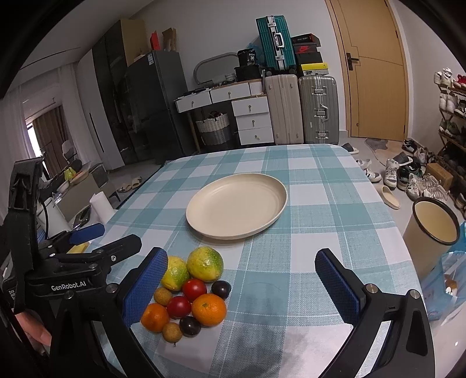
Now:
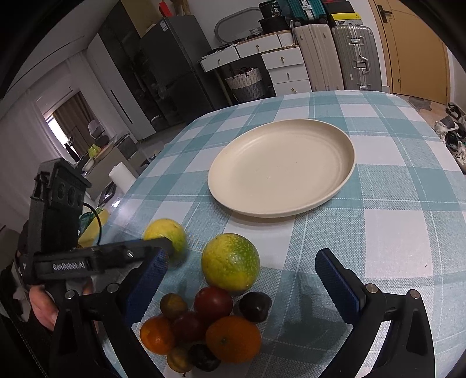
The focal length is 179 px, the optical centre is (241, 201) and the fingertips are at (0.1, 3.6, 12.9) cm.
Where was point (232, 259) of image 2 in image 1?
[208, 259]
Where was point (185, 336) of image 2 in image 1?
[176, 313]
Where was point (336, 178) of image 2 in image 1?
[274, 214]
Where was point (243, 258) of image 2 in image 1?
[214, 259]
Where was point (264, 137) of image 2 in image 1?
[228, 186]
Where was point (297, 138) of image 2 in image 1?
[250, 188]
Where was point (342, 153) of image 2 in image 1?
[279, 198]
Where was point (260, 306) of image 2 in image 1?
[224, 287]
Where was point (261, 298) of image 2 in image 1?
[224, 283]
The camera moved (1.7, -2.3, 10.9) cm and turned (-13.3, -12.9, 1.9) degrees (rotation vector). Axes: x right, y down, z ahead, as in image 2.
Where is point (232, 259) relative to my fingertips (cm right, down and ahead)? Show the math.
Match in image 1: (208, 259)
Lens distortion: small
Corrected for the turn = (208, 259) rotated by (13.3, 12.9, -1.9) degrees = (251, 215)
Parallax in y = 215 − 259 = -44 px
Pixels from centre = 215 − 201 = 14 px
Depth = (focal length × move down − pixels from centre × move ahead) ÷ parallax = (179 × (-2.3) − 14 × 10.9) ÷ (-44) = (-411.7 − 152.6) ÷ (-44) = -564.3 ÷ (-44) = 12.8 cm
Right of the camera ≈ -0.7 cm
Down from the camera ≈ 4.3 cm
From the fingertips = (right, down, depth) − fingertips = (-0.7, 4.3, 12.8) − (0.1, 3.6, 12.9) = (-0.8, 0.7, -0.1) cm
Would closing now pinch that exact spot? yes
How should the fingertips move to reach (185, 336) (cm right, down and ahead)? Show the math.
Match in image 1: (176, 313)
Lens distortion: too large to triangulate
Depth ≈ 11.6 cm
Right of the camera ≈ -4.8 cm
Down from the camera ≈ 11.7 cm
From the fingertips = (right, down, depth) − fingertips = (-4.8, 11.7, 11.6) − (0.1, 3.6, 12.9) = (-4.9, 8.1, -1.3) cm
Would closing now pinch that exact spot? no
